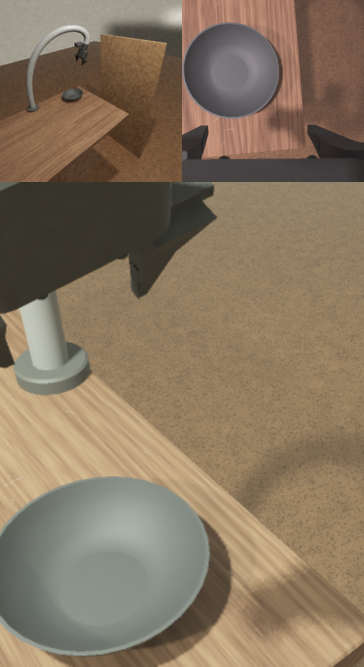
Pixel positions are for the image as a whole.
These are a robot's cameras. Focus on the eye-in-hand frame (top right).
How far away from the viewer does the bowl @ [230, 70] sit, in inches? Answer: It's about 16.9 in away.
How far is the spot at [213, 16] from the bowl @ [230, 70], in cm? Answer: approx 11.6 cm
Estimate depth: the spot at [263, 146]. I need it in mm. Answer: 442 mm.
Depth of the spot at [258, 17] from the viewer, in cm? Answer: It's about 45.8 cm away.
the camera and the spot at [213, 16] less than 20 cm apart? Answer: No
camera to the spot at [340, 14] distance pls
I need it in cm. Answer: Looks like 163.3 cm.
